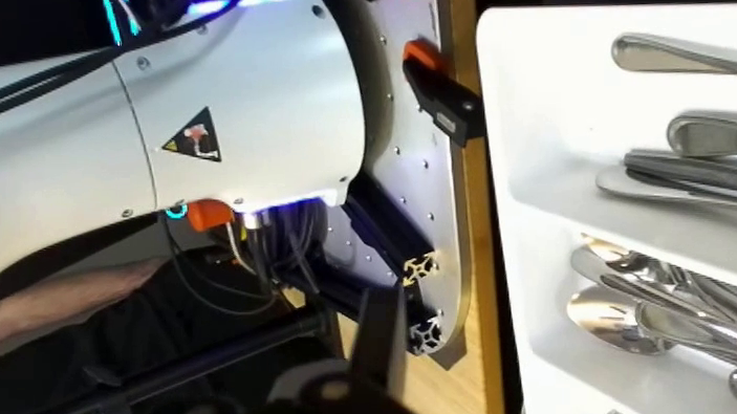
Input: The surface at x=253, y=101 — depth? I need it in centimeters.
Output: 51.8 cm
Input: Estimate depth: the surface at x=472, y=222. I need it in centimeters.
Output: 52.4 cm
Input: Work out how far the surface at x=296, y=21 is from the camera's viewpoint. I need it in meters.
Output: 0.536 m
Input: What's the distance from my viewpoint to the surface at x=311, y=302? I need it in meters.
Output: 0.881 m
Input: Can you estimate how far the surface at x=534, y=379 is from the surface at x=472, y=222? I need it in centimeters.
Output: 13.1 cm
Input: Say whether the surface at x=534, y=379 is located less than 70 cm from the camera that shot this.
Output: yep
